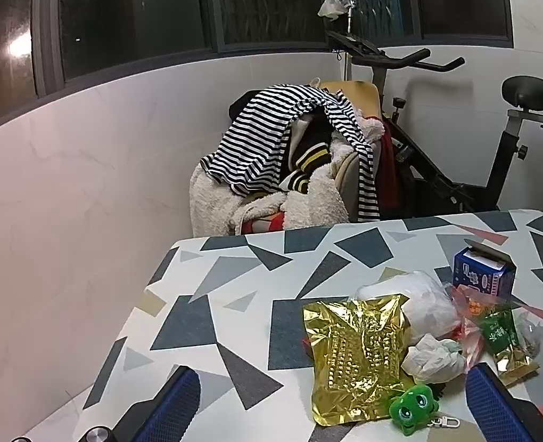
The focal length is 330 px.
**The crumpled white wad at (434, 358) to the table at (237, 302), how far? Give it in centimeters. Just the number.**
32.8

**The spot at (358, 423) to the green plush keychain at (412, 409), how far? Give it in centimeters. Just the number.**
6.0

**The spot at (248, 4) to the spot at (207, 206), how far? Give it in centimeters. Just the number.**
113.3

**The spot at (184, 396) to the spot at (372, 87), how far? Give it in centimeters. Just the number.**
121.5

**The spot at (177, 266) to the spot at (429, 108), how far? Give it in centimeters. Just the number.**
129.5

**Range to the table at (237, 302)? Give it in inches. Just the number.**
20.5

